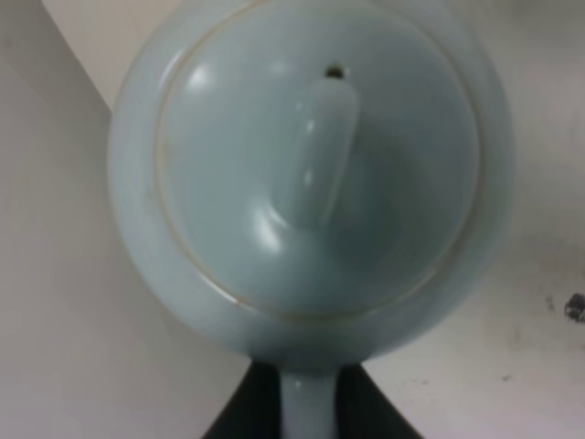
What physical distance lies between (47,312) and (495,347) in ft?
0.794

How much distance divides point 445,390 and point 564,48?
0.515ft

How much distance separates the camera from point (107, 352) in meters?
0.334

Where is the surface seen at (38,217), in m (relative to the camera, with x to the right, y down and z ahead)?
(-0.148, -0.001, 0.329)

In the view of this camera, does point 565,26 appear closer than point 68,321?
Yes

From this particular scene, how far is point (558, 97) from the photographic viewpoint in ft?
0.493

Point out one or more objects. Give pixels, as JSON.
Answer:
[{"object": "handle", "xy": [306, 412]}]

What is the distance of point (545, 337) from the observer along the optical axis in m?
0.195

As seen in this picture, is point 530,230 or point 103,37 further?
point 103,37

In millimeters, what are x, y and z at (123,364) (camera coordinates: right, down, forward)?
(-100, 88, 337)

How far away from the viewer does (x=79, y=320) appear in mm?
329

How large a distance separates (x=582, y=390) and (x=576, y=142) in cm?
9.5

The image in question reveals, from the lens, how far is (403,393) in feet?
0.879

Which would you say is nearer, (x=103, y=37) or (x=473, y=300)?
(x=473, y=300)

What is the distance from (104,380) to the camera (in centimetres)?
33.0

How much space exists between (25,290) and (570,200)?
0.281 metres

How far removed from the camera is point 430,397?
0.255 m

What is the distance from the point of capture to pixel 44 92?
34.7 centimetres
